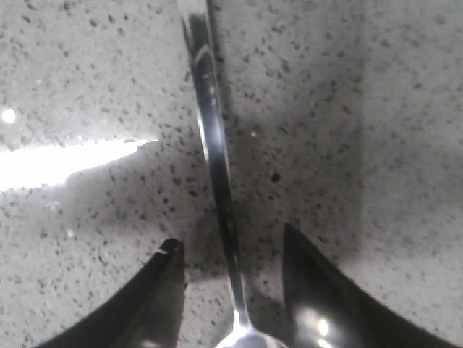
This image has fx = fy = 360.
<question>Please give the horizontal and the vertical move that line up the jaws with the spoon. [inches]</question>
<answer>right 0.1 inches; down 1.6 inches</answer>
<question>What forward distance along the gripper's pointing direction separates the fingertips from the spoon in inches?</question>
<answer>0.4 inches</answer>
